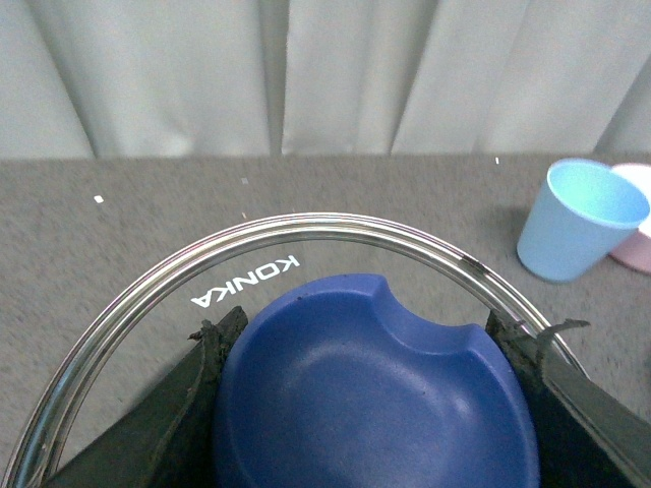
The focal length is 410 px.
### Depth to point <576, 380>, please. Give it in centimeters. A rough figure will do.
It's 7 cm away.

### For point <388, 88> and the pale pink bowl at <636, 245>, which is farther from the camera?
Farther: point <388, 88>

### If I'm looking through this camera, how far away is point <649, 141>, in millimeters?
Estimated at 497 mm.

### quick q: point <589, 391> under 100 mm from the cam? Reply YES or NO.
YES.

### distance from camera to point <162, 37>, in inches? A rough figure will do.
Its depth is about 13 in.

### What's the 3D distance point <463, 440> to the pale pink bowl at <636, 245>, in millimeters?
366 mm or so.

